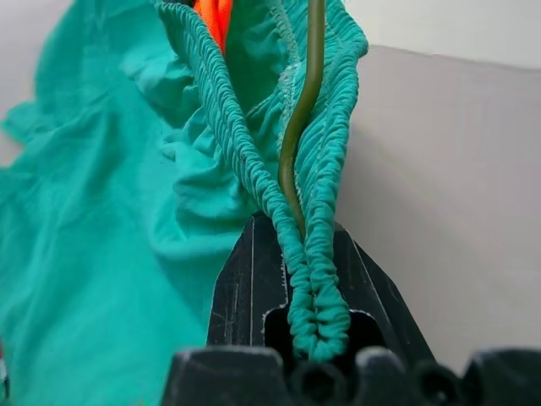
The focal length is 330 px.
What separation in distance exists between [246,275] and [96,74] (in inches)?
11.79

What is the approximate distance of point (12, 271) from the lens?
9.13 inches

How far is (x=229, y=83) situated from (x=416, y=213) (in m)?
0.199

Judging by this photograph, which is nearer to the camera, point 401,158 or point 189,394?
point 189,394

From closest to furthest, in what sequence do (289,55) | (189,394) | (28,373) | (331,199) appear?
(189,394) < (331,199) < (289,55) < (28,373)

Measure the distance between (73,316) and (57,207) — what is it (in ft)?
0.276

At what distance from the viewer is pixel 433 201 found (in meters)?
0.253

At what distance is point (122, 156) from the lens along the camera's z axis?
0.854 ft

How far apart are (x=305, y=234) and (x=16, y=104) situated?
0.366 m

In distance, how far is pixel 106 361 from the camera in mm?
188

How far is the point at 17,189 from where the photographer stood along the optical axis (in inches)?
10.23

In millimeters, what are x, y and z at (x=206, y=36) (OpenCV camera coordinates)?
(-20, -53, 110)

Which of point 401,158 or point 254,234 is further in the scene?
point 401,158

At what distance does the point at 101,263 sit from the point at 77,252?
2.0 centimetres

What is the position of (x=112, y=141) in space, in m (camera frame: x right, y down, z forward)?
(-0.123, -0.045, 0.265)

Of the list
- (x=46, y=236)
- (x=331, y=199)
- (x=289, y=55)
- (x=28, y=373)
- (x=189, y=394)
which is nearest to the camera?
(x=189, y=394)

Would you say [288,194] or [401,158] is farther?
[401,158]

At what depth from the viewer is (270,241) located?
0.069m

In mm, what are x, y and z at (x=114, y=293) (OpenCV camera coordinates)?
(-96, 60, 209)

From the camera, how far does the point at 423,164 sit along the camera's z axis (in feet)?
0.900

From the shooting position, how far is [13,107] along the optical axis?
309mm

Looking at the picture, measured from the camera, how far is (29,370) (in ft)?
0.627

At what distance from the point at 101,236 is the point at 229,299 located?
0.668 ft
